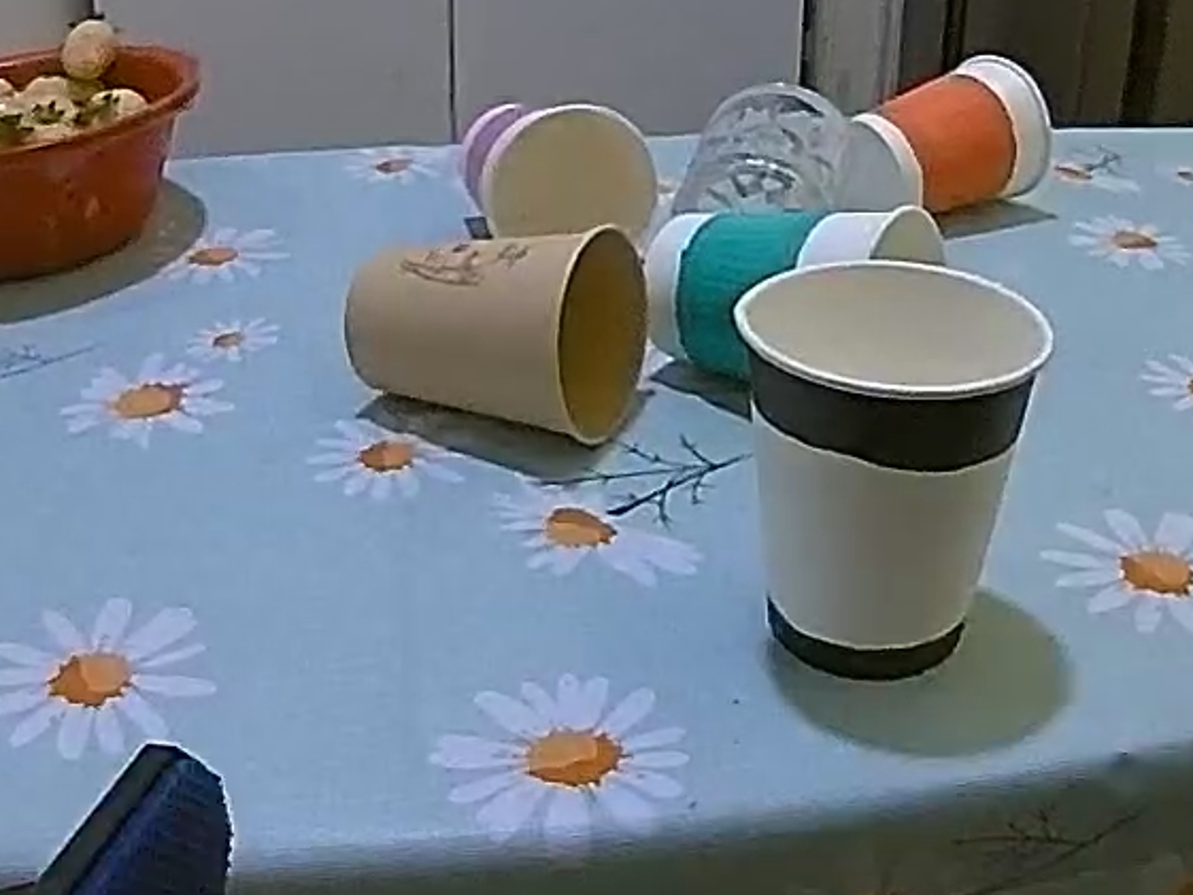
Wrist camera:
Reading the picture like a line of English text, which of the brown paper cup at pixel 511,328 or the black-banded white cup at pixel 877,598 would you reach first?
=> the brown paper cup
If a plate must go to the right of both the brown paper cup at pixel 511,328 and the teal-banded cup at pixel 711,262 in the image, which one must it go beside, the teal-banded cup at pixel 711,262 or the brown paper cup at pixel 511,328?
=> the teal-banded cup
Measuring in pixels up from the bottom edge of the photo, is the black-banded white cup at pixel 877,598 at a lesser height than the brown paper cup at pixel 511,328?
=> yes
